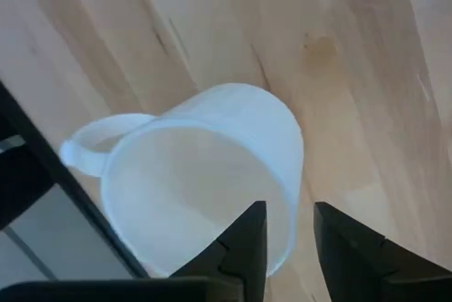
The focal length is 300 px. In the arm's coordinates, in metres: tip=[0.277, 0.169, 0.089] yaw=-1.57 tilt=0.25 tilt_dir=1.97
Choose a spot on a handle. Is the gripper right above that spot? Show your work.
Handle: at (73, 151)
Where the gripper would land: (320, 131)
Offset right in the image ~ -0.107 m
Offset up in the image ~ 0.009 m (measured in the arm's xy plane; from this camera angle, the point appears below the landing spot)
Image right, in the arm's axes = (cos(yaw), sin(yaw)) = (cos(-1.57), sin(-1.57)) = (0.001, -1.000)
Image up, in the arm's axes = (-sin(yaw), cos(yaw)) = (1.000, 0.001)
Move = offset right * image right + offset up * image up = -0.107 * (0.001, -1.000) + 0.009 * (1.000, 0.001) = (0.009, 0.107) m
Goal = tip + move = (0.277, 0.169) + (0.009, 0.107) = (0.286, 0.276) m
Length of the move = sqrt(0.009**2 + 0.107**2) = 0.107 m
Lined up (within 0.02 m)? 0.107 >= 0.02, so no
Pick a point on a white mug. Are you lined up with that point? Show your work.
White mug: at (162, 190)
Where the gripper would land: (320, 131)
Offset right in the image ~ -0.073 m
Offset up in the image ~ -0.014 m
Image right, in the arm's axes = (cos(yaw), sin(yaw)) = (cos(-1.57), sin(-1.57)) = (0.001, -1.000)
Image up, in the arm's axes = (-sin(yaw), cos(yaw)) = (1.000, 0.001)
Move = offset right * image right + offset up * image up = -0.073 * (0.001, -1.000) + (-0.014) * (1.000, 0.001) = (-0.014, 0.073) m
Goal = tip + move = (0.277, 0.169) + (-0.014, 0.073) = (0.263, 0.242) m
Length of the move = sqrt((-0.014)**2 + 0.073**2) = 0.074 m
Lined up (within 0.02 m)? 0.074 >= 0.02, so no
